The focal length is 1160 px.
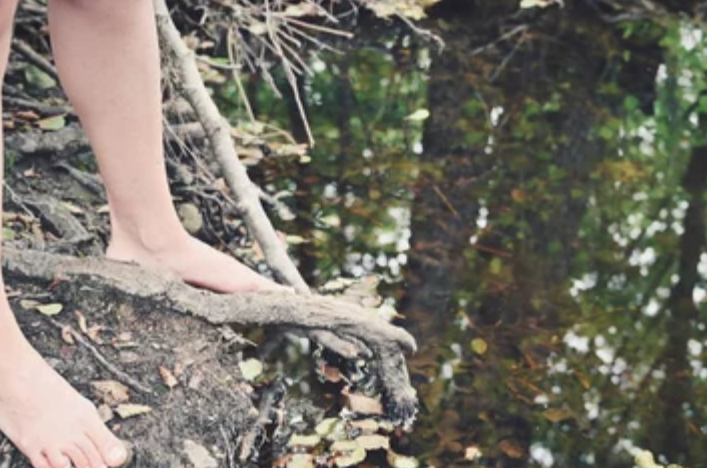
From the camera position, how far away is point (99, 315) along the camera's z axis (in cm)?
279

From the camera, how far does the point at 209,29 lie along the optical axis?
4526 millimetres

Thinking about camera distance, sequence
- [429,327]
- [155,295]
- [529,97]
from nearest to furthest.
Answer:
[155,295]
[429,327]
[529,97]

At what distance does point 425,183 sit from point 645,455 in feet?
5.01

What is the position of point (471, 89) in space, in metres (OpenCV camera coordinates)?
(0.50, -0.62, 4.96)

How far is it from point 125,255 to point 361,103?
84.5 inches

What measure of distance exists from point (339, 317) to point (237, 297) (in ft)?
0.84

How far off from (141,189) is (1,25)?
2.29ft

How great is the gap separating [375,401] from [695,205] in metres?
1.68

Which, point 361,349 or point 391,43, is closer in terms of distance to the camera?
point 361,349

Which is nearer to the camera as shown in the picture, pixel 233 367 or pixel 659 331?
pixel 233 367

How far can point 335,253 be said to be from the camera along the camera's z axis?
12.3ft

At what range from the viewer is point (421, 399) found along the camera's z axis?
309cm

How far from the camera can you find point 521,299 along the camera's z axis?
353cm

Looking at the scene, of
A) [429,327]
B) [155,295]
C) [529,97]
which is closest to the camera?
[155,295]

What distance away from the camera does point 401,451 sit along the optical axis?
2906 millimetres

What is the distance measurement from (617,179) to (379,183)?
877 millimetres

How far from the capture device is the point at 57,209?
3.28 meters

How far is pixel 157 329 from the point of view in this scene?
2.80 m

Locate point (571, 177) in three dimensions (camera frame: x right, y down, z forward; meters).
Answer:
(0.80, -0.21, 4.22)

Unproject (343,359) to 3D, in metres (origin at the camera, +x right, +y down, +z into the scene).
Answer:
(-0.03, 0.34, 3.14)

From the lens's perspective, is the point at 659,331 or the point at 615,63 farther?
the point at 615,63

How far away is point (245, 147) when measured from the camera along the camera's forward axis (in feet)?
14.2
